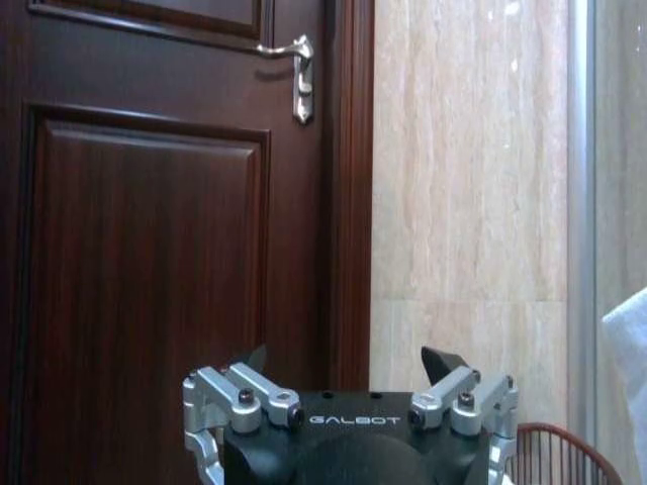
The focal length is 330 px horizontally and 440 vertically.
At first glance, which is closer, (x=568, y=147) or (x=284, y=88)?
(x=284, y=88)

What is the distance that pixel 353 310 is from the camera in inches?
24.34

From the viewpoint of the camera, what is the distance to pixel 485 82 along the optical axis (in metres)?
0.735

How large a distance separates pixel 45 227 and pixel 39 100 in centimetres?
17.8

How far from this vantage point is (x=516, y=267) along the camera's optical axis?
0.733 metres

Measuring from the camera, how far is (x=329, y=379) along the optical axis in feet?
2.085

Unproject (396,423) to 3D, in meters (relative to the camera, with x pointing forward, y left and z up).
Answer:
(0.126, -0.026, -0.052)

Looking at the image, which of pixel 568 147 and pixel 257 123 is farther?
pixel 568 147

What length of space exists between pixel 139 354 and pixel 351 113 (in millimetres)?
546

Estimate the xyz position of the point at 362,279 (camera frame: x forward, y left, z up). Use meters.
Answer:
(0.623, -0.063, -0.050)

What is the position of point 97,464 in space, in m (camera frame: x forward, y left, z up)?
(0.619, 0.442, -0.315)

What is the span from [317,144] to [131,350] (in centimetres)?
49.4

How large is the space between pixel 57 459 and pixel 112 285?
0.255 meters

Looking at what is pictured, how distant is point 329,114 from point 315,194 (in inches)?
5.16

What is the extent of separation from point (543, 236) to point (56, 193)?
102.0 cm

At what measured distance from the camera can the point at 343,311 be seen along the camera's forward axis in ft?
2.029

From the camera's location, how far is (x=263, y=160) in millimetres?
707

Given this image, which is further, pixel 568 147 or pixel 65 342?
pixel 568 147

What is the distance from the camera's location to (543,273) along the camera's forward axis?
0.752 meters

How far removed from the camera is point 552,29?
2.591ft

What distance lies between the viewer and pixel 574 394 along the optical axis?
73.8 centimetres
